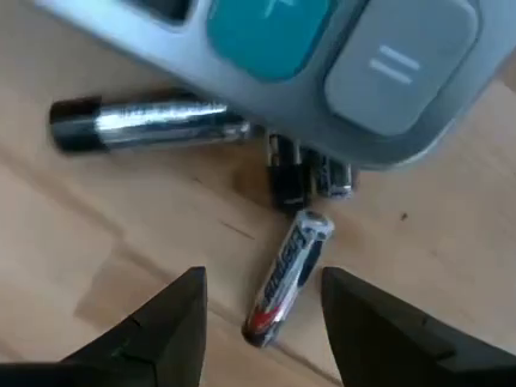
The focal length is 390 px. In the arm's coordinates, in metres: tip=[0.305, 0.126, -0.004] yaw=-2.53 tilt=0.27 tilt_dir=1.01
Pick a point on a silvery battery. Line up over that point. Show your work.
Silvery battery: pixel (285, 278)
Where the gripper would land: (270, 283)
Offset right in the image ~ 0.005 m
Offset up in the image ~ 0.006 m
Image right, in the arm's axes = (cos(yaw), sin(yaw)) = (cos(-2.53), sin(-2.53)) = (-0.819, -0.574)
Image up, in the arm's axes = (-sin(yaw), cos(yaw)) = (0.574, -0.819)
Move = offset right * image right + offset up * image up = 0.005 * (-0.819, -0.574) + 0.006 * (0.574, -0.819) = (-0.001, -0.008) m
Target = tip + move = (0.305, 0.126) + (-0.001, -0.008) = (0.304, 0.118) m
Distance to move = sqrt((-0.001)**2 + (-0.008)**2) = 0.008 m
Lined up before moving (within 0.02 m)? 0.008 < 0.02, so yes
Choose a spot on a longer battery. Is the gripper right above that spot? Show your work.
Longer battery: pixel (147, 124)
Where the gripper would land: (270, 283)
Offset right in the image ~ -0.028 m
Offset up in the image ~ 0.045 m
Image right, in the arm's axes = (cos(yaw), sin(yaw)) = (cos(-2.53), sin(-2.53)) = (-0.819, -0.574)
Image up, in the arm's axes = (-sin(yaw), cos(yaw)) = (0.574, -0.819)
Move = offset right * image right + offset up * image up = -0.028 * (-0.819, -0.574) + 0.045 * (0.574, -0.819) = (0.049, -0.021) m
Target = tip + move = (0.305, 0.126) + (0.049, -0.021) = (0.354, 0.105) m
Distance to move = sqrt(0.049**2 + (-0.021)**2) = 0.053 m
Lined up (within 0.02 m)? 0.053 >= 0.02, so no
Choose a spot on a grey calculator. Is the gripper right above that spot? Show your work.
Grey calculator: pixel (323, 72)
Where the gripper would land: (270, 283)
Offset right in the image ~ 0.011 m
Offset up in the image ~ 0.059 m
Image right, in the arm's axes = (cos(yaw), sin(yaw)) = (cos(-2.53), sin(-2.53)) = (-0.819, -0.574)
Image up, in the arm's axes = (-sin(yaw), cos(yaw)) = (0.574, -0.819)
Move = offset right * image right + offset up * image up = 0.011 * (-0.819, -0.574) + 0.059 * (0.574, -0.819) = (0.025, -0.055) m
Target = tip + move = (0.305, 0.126) + (0.025, -0.055) = (0.330, 0.071) m
Distance to move = sqrt(0.025**2 + (-0.055)**2) = 0.060 m
Lined up (within 0.02 m)? 0.060 >= 0.02, so no
